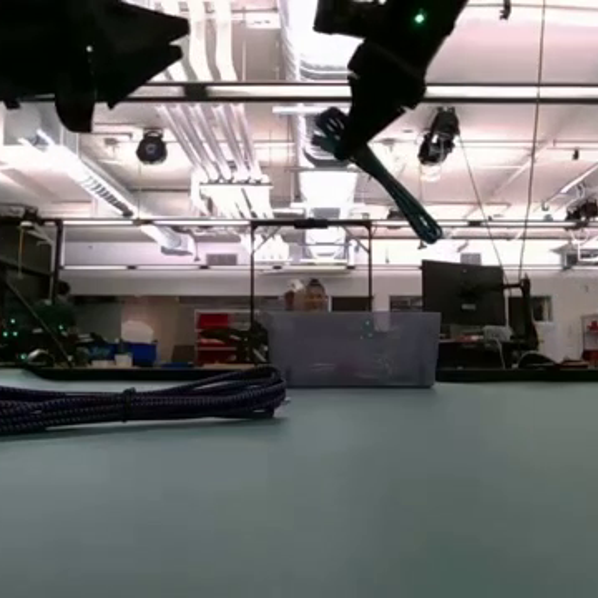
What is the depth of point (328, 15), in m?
0.456
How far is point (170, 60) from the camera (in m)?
0.465
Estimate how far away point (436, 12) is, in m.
0.445
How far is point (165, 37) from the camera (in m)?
0.417
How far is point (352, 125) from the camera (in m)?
0.497
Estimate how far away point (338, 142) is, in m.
0.509
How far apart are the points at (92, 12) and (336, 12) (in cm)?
19.3
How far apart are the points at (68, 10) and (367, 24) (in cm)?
23.5
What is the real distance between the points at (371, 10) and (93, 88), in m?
0.238
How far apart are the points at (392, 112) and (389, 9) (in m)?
0.081
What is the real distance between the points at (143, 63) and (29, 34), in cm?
9.6
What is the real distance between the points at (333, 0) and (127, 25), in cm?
16.8
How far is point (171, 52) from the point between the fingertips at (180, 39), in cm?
1.9
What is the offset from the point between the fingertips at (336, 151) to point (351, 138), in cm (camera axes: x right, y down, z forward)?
1.3, -0.8, -1.7
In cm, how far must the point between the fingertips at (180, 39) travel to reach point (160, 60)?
2.6
